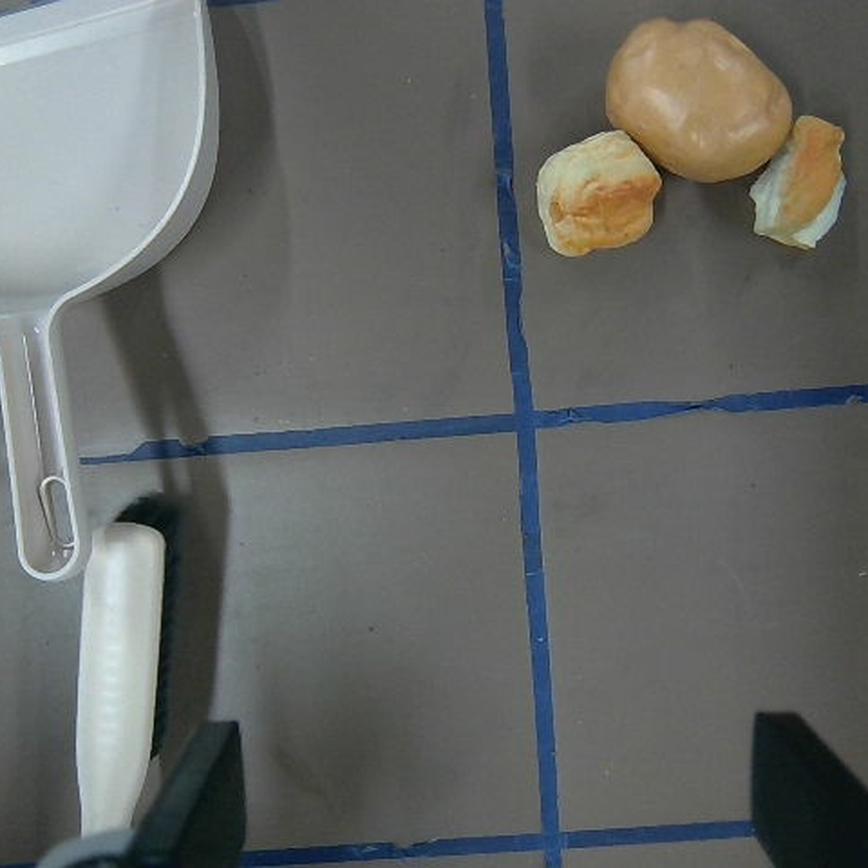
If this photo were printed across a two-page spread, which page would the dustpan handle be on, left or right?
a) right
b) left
b) left

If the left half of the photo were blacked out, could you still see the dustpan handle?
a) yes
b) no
b) no

